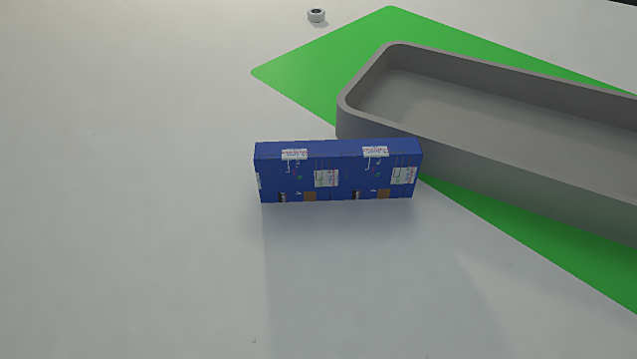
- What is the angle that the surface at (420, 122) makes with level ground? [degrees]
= 0
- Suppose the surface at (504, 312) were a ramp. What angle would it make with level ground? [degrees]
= 0
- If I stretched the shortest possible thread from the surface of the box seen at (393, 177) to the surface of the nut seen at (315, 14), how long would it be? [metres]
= 0.27
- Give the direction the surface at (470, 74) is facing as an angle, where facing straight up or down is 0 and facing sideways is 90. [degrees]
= 90
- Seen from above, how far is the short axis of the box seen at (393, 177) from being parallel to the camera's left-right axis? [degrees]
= 88
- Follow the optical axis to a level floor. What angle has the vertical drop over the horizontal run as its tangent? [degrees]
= 47
